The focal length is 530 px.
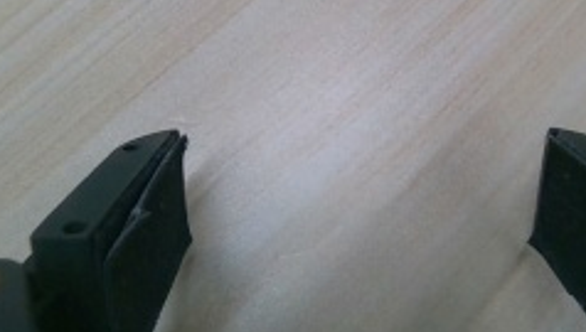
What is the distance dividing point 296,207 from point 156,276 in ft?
0.12

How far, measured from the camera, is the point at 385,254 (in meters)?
0.11

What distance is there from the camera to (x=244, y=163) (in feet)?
0.37

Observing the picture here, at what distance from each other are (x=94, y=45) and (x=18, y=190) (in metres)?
0.04

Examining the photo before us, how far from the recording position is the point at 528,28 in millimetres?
124

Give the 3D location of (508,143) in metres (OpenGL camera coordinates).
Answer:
(0.047, 0.005, -0.115)

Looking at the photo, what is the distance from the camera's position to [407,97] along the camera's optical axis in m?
0.12

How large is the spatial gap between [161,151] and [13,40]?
2.47 inches

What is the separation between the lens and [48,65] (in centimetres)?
12.1

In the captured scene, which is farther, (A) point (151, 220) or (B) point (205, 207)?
(B) point (205, 207)

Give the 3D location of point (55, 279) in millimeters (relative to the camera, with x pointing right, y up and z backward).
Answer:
(-28, -13, -64)

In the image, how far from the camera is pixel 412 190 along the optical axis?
4.41 inches

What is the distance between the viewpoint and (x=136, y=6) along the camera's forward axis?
0.410 ft

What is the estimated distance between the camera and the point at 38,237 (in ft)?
0.20

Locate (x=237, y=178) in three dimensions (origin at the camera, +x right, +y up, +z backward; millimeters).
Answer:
(-11, -2, -113)

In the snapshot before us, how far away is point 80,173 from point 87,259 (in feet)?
0.18

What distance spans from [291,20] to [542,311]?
0.269ft

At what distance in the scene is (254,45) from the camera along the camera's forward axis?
0.400 ft

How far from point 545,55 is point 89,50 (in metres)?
0.11

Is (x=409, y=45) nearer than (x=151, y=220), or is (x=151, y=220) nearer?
(x=151, y=220)
